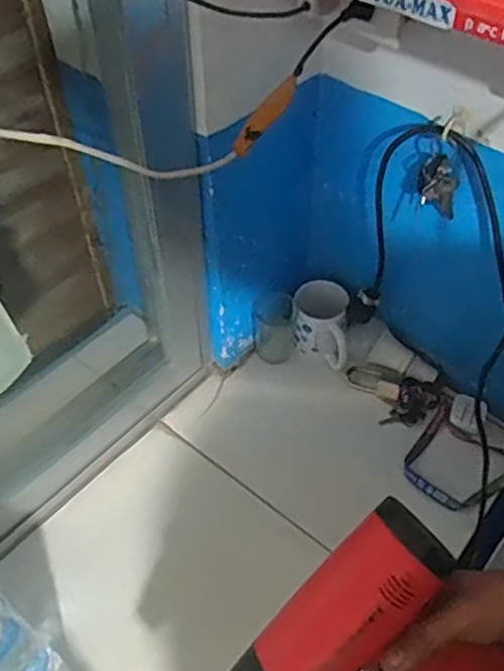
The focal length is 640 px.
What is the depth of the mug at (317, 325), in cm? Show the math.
Endpoints: (334, 282), (331, 369)
Real size ≈ 13.0 cm
Size in the image = √((334 - 331)² + (369 - 282)²) = 87 px
Distance = focal length · real size / size in the image = 640 · 13.0 / 87 = 95.6 cm
